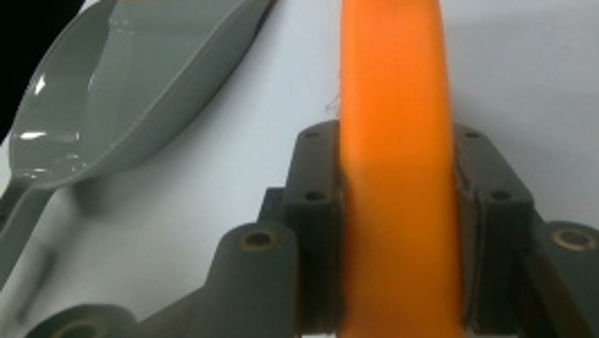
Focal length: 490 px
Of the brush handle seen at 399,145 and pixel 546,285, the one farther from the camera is the brush handle seen at 399,145.
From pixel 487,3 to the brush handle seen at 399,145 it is 10.6cm.
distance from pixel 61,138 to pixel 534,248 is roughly 30.6cm
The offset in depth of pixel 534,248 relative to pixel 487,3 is -9.4cm.
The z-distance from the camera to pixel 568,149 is 12.7cm.
